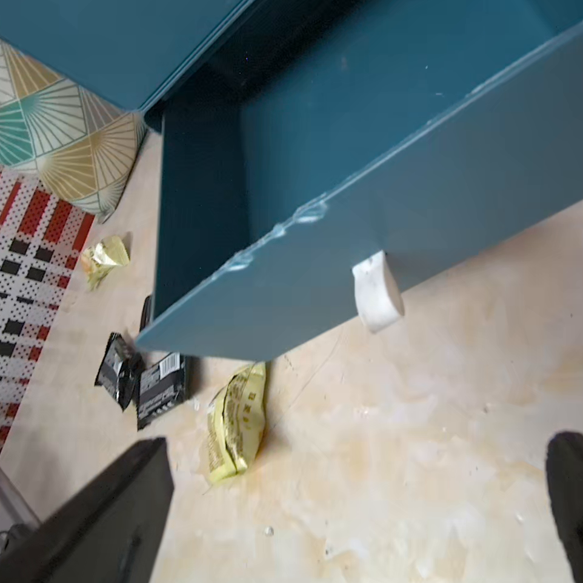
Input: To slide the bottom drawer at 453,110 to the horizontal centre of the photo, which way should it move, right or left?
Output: Left.
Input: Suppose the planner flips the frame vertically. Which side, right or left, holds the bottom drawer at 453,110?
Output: Right.
